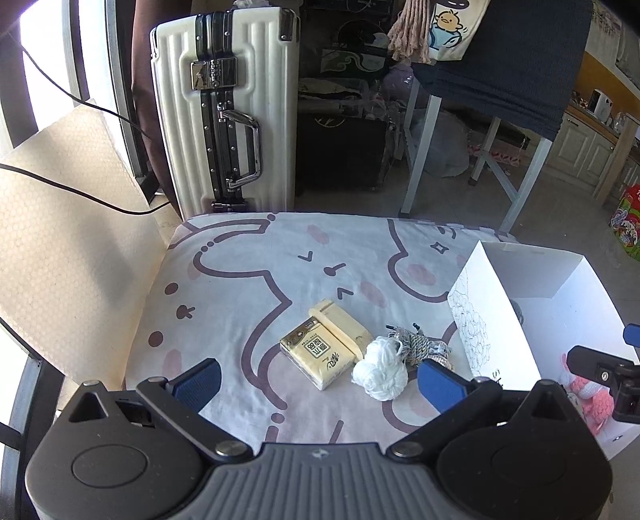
Guess how far the yellow tissue pack is from the lens. I need it in centimeters. Reply in plain English. Write 'unknown' for anything that's not in the picture.
Answer:
33.4 cm or so.
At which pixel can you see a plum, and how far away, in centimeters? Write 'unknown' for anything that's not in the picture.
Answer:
unknown
Find the depth of the white yarn ball. I need it in centimeters. Reply in plain English. Write 'unknown' for anything that's not in the picture.
Answer:
That's 30.4 cm.
depth of the hard suitcase
I need it in centimeters. Reply in plain English. Write 'unknown' for anything that's not in the picture.
Answer:
The depth is 39.2 cm.
From this vantage point, how far off is the surface at (281, 241), in centimeters? Reply in plain English.
Answer:
I'd say 48.2 cm.
Of the surface at (408, 467) and the surface at (115, 292), which sits deeper in the scene? Reply in plain English.
Answer:
The farther one is the surface at (115, 292).
